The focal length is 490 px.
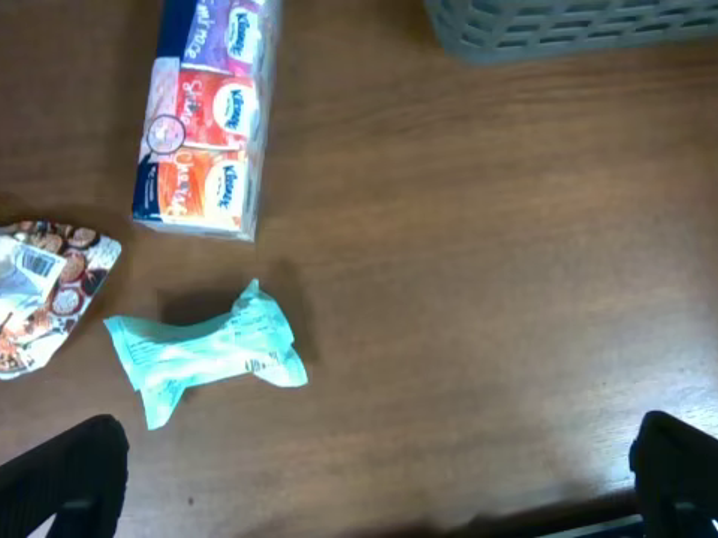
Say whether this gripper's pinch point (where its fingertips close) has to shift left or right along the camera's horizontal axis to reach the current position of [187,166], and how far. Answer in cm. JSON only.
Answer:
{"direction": "left", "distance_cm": 11.9}

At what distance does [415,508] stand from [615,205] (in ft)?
0.94

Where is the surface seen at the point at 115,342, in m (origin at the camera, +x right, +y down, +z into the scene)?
(-0.165, 0.051, 0.343)

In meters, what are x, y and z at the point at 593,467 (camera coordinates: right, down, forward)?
(0.182, 0.155, 0.363)

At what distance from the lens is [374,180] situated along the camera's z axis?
384mm

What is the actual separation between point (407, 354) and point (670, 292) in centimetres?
22.0

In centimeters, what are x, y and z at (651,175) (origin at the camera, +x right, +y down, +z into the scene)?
(24.1, -7.7, 38.1)

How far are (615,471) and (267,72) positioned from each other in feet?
1.33

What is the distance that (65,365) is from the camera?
0.38 meters

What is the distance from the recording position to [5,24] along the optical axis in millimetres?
398

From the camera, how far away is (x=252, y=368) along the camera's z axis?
34.2 centimetres

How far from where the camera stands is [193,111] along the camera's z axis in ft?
1.09

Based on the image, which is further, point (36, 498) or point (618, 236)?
point (618, 236)

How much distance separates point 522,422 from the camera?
367 mm

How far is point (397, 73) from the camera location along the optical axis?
391mm

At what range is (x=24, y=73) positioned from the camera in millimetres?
395

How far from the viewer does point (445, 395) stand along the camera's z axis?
0.37 m

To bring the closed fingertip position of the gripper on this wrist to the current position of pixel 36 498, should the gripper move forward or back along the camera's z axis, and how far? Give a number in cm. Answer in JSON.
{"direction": "back", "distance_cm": 2.6}

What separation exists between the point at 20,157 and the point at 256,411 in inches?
10.44

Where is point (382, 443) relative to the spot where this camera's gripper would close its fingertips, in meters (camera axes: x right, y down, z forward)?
(0.011, 0.098, 0.272)

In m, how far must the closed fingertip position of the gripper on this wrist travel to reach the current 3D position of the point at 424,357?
0.28

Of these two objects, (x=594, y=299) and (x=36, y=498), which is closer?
(x=36, y=498)

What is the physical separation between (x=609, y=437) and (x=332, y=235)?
0.27m

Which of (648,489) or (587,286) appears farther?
(587,286)

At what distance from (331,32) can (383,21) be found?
1.72 inches
